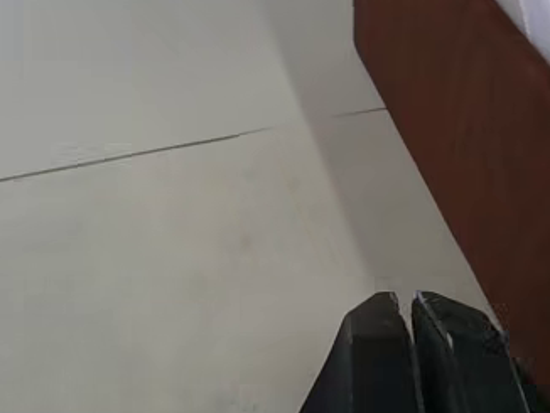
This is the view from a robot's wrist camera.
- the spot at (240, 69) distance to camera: 0.199 metres
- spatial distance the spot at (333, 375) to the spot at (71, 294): 0.089 metres
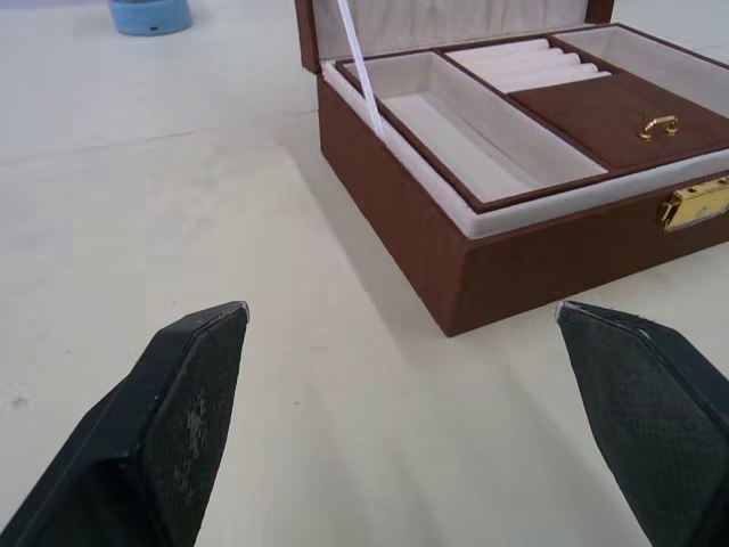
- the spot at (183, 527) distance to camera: 0.067 metres
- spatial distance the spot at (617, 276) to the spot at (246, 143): 0.242 metres
